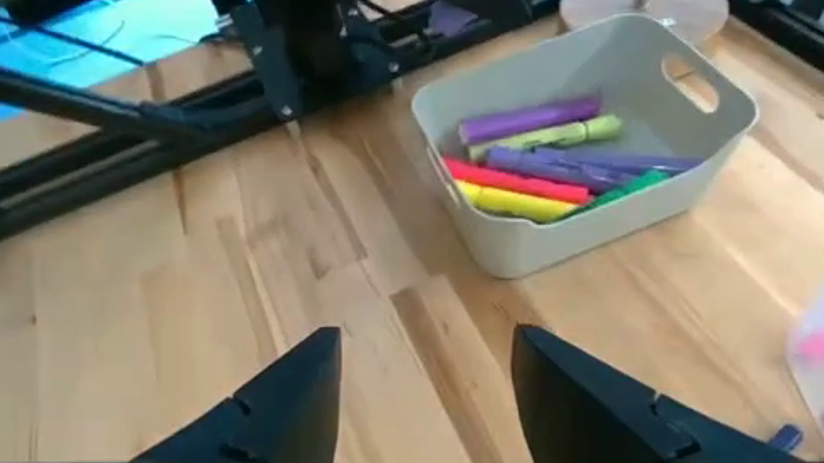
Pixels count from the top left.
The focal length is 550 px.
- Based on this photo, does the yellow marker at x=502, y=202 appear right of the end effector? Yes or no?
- yes
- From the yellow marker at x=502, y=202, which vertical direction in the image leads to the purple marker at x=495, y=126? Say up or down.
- up
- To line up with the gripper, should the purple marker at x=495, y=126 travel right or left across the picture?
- left
